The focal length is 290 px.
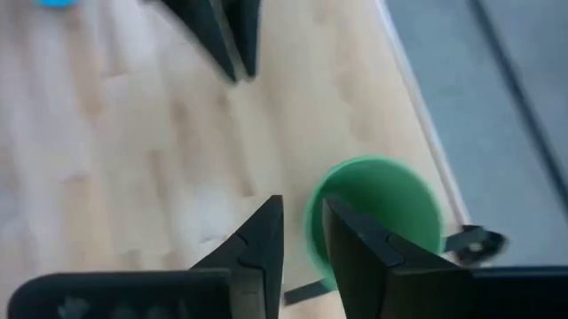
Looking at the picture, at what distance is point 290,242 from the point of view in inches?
11.28

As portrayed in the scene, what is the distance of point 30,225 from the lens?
404mm

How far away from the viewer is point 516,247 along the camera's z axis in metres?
1.234

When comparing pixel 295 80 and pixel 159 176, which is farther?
pixel 159 176

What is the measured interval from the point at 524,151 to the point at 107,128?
164.1 centimetres

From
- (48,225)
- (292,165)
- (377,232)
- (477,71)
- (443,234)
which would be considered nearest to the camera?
(377,232)

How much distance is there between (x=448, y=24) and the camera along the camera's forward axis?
1.402 metres

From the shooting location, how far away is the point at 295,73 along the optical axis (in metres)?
0.317

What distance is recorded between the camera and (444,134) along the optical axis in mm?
1300

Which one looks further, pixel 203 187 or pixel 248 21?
pixel 203 187

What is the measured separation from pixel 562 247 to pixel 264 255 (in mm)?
1740

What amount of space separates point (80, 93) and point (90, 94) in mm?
16

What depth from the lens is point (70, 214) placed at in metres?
0.410

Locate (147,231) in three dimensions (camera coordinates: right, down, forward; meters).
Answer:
(-0.194, 0.105, 0.415)

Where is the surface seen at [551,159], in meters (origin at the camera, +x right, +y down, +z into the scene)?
(1.245, 0.001, 1.322)

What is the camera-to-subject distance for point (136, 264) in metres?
0.407

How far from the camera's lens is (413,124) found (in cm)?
31.8

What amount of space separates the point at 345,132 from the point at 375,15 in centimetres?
15.0

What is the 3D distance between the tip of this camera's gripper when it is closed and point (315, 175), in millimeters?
191

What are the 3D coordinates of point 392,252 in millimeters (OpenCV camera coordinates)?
(25, 21, 66)

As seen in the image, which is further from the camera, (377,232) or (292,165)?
(292,165)

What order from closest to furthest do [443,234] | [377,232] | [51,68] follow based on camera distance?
[377,232] < [443,234] < [51,68]

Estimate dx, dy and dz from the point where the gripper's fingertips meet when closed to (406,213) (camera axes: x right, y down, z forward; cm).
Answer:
(7.8, 2.0, 9.5)

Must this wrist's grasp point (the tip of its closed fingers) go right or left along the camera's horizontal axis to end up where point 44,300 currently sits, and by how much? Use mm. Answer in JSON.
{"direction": "left", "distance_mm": 39}

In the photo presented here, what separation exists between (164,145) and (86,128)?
0.120 meters

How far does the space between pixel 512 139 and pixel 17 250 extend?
1.719 meters

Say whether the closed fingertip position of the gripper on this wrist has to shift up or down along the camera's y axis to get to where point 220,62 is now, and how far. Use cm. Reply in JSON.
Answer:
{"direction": "up", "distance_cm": 8.2}
